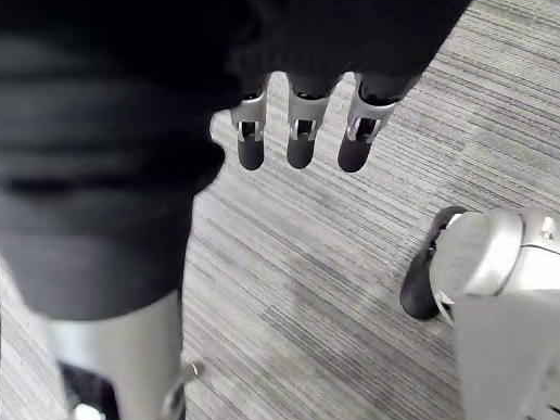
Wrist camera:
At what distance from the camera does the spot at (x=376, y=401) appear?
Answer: about 53.7 cm
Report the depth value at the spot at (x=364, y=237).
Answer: about 58.2 cm
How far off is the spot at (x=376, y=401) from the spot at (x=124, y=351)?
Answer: about 58.4 cm
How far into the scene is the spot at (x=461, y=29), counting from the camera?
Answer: about 59.7 cm
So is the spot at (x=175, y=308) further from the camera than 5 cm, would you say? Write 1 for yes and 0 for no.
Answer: 1
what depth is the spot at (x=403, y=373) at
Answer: about 53.6 cm
